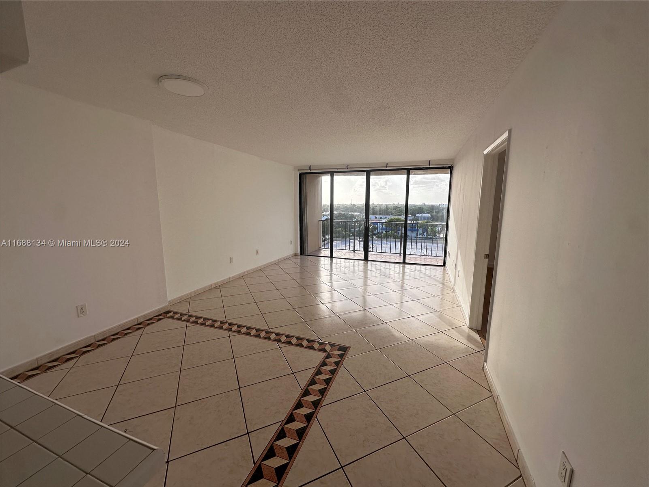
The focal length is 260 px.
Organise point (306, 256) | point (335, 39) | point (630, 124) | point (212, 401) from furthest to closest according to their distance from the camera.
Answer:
point (306, 256)
point (212, 401)
point (335, 39)
point (630, 124)

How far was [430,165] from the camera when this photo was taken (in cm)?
543

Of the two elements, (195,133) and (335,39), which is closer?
(335,39)

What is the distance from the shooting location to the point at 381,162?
558 centimetres

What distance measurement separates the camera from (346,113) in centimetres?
260

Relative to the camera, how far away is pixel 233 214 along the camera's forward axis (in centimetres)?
458

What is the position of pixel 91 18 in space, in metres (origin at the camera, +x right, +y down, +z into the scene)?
(-1.16, -1.12, 1.29)

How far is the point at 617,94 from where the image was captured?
815 mm

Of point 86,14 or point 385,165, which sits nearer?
point 86,14

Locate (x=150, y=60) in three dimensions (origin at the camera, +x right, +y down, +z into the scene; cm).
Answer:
(-111, -117, 166)

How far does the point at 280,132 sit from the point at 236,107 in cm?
91

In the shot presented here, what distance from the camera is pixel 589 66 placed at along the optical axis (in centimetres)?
97

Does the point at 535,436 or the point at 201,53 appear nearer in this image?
the point at 535,436

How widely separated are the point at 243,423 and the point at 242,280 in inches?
128

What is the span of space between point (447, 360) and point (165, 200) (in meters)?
3.60

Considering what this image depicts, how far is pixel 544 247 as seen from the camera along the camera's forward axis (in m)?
1.26

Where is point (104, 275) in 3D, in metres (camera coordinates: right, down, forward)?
(-2.22, 0.33, 2.63)

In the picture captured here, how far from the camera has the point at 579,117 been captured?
3.34ft

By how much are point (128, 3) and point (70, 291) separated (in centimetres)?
239

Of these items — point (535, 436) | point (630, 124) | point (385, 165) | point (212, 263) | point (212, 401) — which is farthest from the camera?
point (385, 165)

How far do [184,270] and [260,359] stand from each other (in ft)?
6.75

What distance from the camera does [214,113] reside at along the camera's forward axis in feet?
8.62

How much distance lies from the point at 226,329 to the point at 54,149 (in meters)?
2.21
